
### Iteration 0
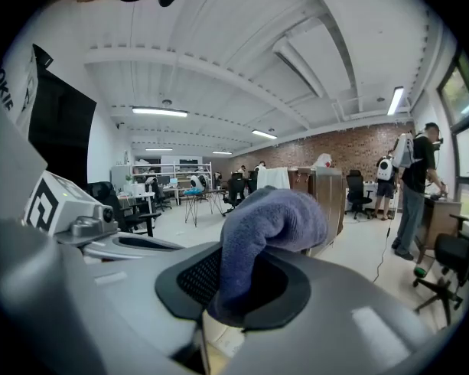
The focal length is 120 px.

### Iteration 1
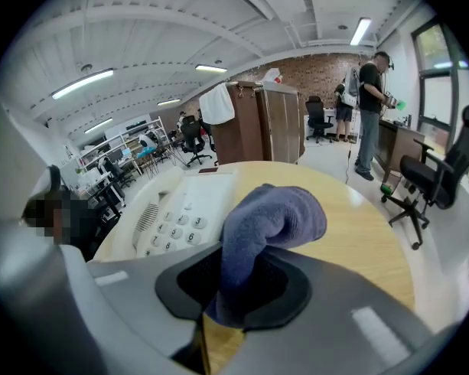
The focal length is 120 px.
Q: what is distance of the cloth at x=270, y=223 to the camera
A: The cloth at x=270, y=223 sits about 0.08 m away.
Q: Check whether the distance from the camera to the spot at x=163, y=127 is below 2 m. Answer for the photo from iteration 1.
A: No
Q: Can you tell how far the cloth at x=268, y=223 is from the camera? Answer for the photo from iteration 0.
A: The depth is 0.08 m.
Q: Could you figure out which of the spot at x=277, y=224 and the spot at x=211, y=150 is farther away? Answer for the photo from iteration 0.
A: The more distant is the spot at x=211, y=150.
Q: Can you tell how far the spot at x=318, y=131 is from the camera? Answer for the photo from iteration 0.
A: Close to 3.11 m.
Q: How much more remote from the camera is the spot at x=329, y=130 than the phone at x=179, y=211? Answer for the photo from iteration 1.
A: Something like 2.06 m.
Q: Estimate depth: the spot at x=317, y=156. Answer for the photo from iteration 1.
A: Looks like 1.67 m.
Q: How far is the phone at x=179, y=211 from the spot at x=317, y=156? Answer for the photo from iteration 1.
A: That's roughly 2.20 m.
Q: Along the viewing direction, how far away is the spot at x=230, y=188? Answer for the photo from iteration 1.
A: It's 0.15 m away.
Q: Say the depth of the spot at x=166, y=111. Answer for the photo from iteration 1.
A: It's 4.24 m away.
